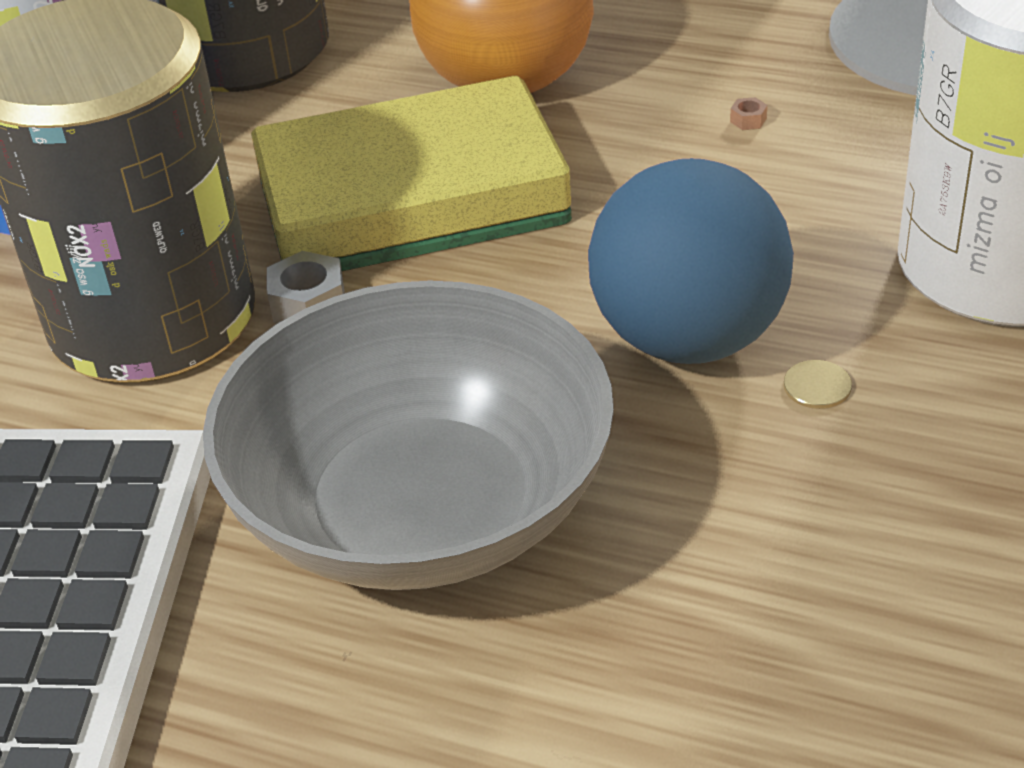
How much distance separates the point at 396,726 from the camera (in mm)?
433

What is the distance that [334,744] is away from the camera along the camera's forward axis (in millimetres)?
430

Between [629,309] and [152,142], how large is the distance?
155 millimetres

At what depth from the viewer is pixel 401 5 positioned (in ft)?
2.387

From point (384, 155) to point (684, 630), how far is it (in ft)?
0.756

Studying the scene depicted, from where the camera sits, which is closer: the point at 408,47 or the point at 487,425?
the point at 487,425

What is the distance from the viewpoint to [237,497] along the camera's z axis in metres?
0.461

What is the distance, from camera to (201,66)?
1.641ft

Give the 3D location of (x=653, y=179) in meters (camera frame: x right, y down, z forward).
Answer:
(0.044, -0.064, 0.503)

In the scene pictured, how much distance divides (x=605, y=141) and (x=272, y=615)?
25.9 cm

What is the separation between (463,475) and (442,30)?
212mm

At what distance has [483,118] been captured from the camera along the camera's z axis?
60.7cm

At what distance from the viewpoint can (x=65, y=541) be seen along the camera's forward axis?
0.469 meters

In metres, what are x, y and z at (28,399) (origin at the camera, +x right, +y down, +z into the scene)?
(-0.164, 0.005, 0.542)

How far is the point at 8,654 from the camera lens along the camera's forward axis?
438 millimetres

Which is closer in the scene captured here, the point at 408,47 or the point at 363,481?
the point at 363,481

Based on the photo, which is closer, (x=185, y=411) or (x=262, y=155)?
(x=185, y=411)
